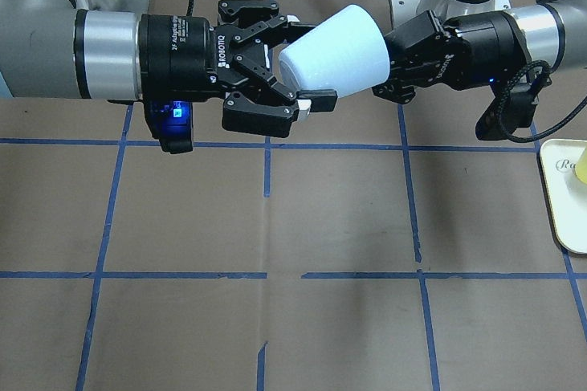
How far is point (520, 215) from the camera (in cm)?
92.4
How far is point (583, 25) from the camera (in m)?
0.570
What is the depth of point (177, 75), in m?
0.475
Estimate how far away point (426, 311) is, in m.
0.834
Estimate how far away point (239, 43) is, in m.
0.508
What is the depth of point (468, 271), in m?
0.868
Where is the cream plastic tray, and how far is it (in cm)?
(586, 220), 91.8 cm
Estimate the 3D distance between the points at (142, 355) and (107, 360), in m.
0.048
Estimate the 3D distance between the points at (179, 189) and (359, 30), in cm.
51.4
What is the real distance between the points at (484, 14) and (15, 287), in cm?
74.0
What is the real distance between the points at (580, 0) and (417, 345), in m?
0.495
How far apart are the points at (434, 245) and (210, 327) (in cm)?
36.9
